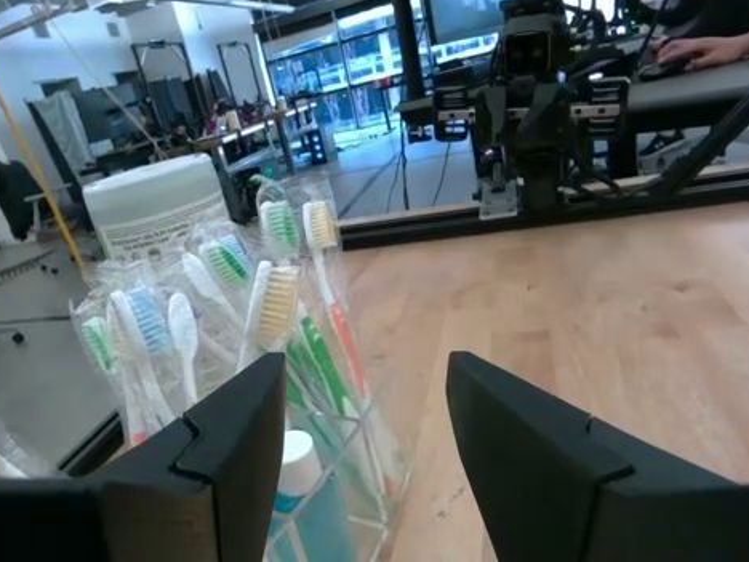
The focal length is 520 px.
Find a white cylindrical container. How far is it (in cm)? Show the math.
Position in the image: (149, 202)
Edges: (96, 230), (219, 189)
Apparent size = √((219 − 96)² + (230 − 189)²) = 130 px
Actual size ≈ 9.9 cm
Distance = focal length × actual size / apparent size = 520 × 9.9 / 130 = 39.6 cm
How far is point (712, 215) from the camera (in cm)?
58.4
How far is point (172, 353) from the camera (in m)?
0.218
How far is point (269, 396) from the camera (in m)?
0.086
